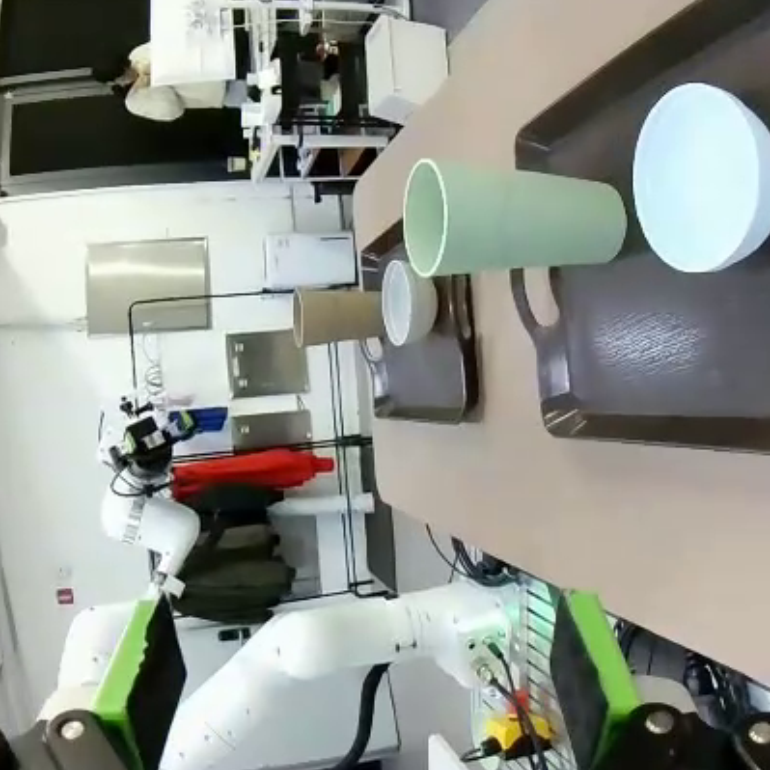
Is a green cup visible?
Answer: yes
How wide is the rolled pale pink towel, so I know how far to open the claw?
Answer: No rolled pale pink towel in view, so I can't say.
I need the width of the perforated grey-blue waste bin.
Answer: I can't tell, because I don't see any perforated grey-blue waste bin.
